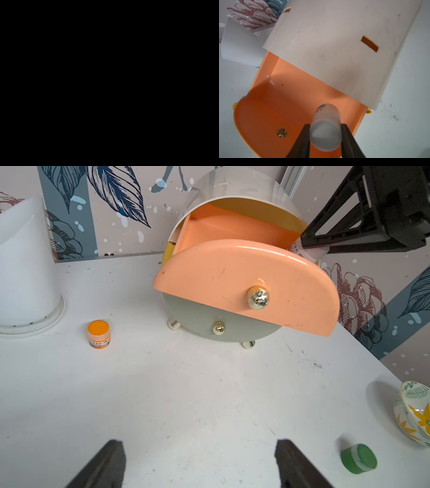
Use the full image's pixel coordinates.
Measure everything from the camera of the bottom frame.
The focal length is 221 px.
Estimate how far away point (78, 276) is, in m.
0.47
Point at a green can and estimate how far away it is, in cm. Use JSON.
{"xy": [358, 459], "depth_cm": 32.7}
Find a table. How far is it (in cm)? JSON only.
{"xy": [196, 387], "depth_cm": 37.2}
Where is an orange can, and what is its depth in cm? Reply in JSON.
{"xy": [98, 333], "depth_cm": 35.2}
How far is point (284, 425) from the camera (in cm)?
36.8
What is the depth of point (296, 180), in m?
0.68
